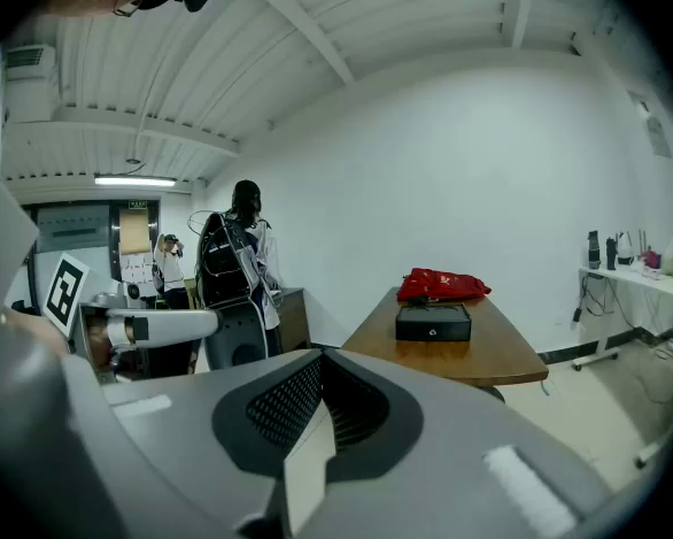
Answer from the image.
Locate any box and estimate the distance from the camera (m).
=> (433, 320), 0.5 m
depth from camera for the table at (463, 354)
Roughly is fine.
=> 0.4 m
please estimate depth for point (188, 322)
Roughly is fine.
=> 0.1 m
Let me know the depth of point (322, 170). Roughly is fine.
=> 1.5 m
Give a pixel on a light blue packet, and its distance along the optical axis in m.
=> not in the image
